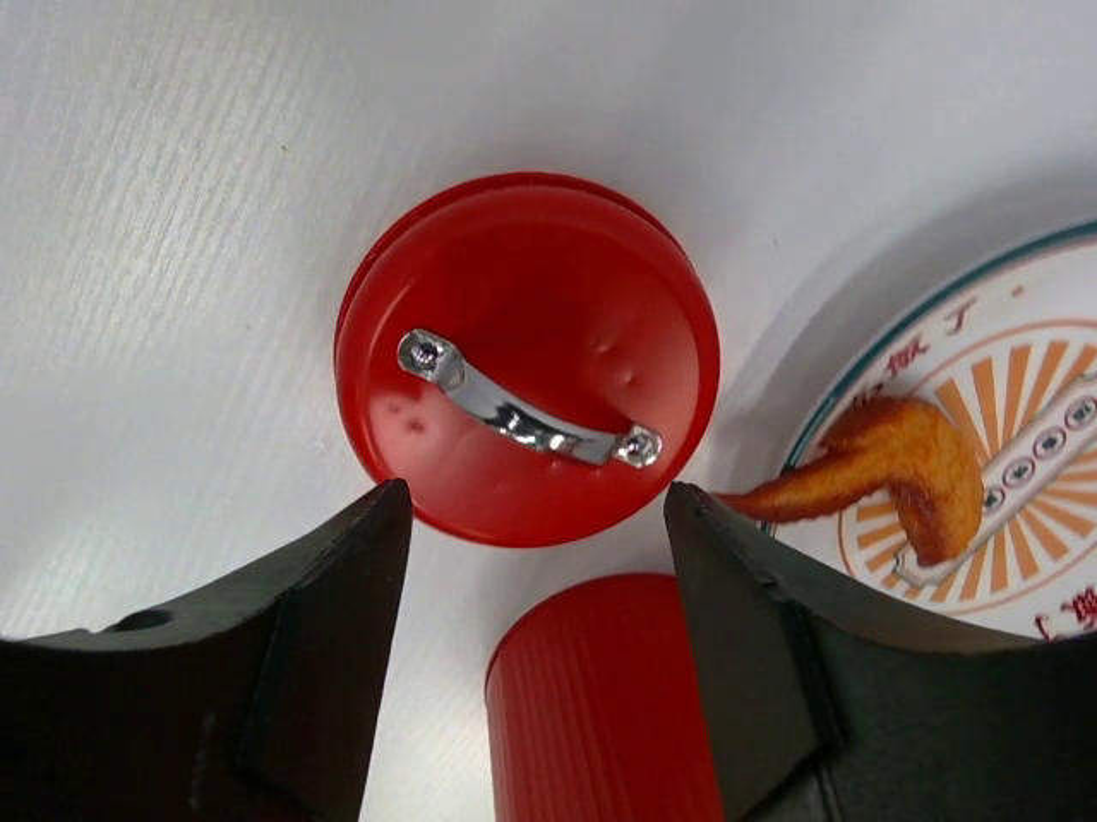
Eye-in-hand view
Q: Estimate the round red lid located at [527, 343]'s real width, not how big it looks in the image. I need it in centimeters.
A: 10.2 centimeters.
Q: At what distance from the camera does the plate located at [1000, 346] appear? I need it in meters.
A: 0.214 meters.
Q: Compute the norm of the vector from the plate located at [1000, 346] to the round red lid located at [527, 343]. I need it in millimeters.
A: 158 millimeters.
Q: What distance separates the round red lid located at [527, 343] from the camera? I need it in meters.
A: 0.170 meters.
